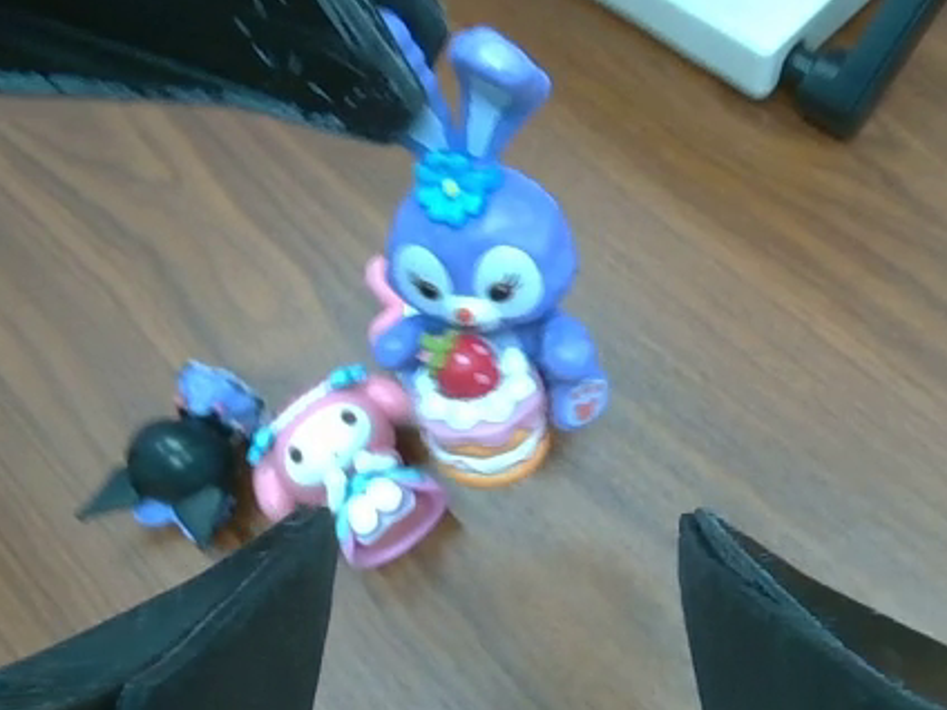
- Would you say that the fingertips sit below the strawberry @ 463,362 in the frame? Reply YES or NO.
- YES
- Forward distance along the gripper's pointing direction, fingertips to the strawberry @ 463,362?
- about 3.2 centimetres
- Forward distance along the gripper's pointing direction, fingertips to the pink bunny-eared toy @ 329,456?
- about 8.1 centimetres
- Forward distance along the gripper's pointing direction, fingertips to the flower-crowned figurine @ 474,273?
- about 4.0 centimetres
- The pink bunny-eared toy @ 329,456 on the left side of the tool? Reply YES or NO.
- YES
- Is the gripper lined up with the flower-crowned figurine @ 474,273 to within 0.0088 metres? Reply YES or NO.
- NO
